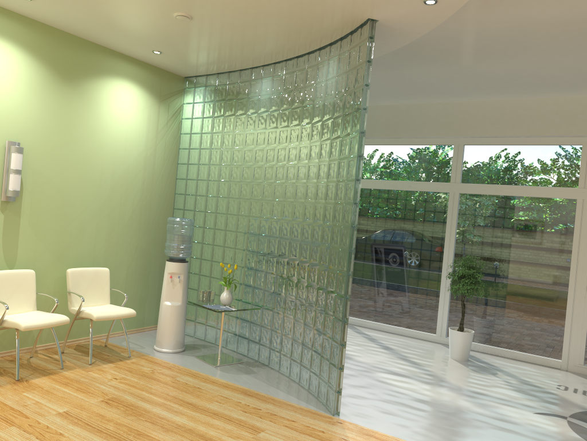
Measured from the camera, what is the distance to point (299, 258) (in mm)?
5170

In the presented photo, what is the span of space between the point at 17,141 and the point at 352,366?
426cm

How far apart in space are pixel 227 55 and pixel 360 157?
7.42 ft

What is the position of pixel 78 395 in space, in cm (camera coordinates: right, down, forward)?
(-179, 146, 422)

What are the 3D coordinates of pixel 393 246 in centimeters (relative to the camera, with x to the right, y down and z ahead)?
(155, 40, 789)

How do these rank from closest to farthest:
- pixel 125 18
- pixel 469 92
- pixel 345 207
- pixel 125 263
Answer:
pixel 345 207
pixel 125 18
pixel 125 263
pixel 469 92

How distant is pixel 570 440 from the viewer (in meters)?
4.23

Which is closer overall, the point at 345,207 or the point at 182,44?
the point at 345,207

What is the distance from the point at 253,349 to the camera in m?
5.72

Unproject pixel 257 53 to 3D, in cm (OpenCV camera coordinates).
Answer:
(-39, -179, 547)

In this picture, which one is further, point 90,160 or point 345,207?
point 90,160

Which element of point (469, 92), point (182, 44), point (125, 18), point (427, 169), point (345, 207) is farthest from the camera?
point (427, 169)

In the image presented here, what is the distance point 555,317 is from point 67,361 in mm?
5881

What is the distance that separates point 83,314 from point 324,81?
3.35 m

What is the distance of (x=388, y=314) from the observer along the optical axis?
788 cm

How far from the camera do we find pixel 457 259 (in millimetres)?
6877

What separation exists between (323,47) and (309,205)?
1.58 m

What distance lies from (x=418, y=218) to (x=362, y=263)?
3.81 ft

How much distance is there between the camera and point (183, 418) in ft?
13.0

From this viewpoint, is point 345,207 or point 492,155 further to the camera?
point 492,155

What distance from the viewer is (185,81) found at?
675 centimetres

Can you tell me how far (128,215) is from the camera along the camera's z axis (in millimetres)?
6183

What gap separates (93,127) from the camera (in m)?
5.68
